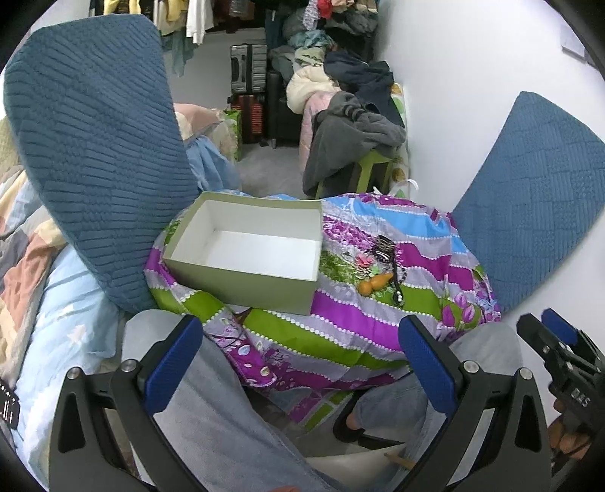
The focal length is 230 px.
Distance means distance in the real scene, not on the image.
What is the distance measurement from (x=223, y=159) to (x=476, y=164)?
0.775 meters

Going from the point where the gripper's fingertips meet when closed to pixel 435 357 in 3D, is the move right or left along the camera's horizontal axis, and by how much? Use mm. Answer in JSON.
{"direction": "right", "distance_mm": 54}

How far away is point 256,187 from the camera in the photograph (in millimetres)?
1307

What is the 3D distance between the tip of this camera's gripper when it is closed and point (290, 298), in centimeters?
21.4

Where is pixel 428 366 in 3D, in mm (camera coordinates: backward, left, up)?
(-77, -53, -49)

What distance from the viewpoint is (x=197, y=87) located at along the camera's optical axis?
1.666 m

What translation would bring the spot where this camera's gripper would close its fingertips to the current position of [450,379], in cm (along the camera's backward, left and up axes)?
(7.0, -5.4, -1.2)

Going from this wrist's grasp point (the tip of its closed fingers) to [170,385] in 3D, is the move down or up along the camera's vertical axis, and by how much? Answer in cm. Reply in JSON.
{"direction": "down", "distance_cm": 2.0}

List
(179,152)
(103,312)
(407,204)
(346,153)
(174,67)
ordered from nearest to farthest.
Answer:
(103,312) < (179,152) < (407,204) < (346,153) < (174,67)

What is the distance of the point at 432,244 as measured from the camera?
0.506 metres

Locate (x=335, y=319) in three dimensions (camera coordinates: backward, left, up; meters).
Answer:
(-0.374, -0.061, -0.116)

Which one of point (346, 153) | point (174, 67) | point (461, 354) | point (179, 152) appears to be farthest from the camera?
point (174, 67)

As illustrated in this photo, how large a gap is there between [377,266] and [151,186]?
1.525ft

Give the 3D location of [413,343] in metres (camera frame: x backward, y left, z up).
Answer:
(-0.092, -0.053, -0.044)

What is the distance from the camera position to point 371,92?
894mm

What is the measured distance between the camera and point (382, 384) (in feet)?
1.640

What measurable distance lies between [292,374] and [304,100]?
4.209 feet

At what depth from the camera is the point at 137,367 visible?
0.204 feet

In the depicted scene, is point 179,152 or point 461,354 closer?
point 461,354

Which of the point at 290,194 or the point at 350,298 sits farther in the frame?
the point at 290,194

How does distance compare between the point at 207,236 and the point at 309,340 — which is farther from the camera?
the point at 207,236

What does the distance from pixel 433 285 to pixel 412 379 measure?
0.216 m

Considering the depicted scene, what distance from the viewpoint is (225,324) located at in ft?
1.037

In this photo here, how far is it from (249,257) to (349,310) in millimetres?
219

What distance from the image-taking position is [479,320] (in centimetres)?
38.6

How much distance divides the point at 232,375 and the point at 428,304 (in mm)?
370

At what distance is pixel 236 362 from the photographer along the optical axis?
30.5cm
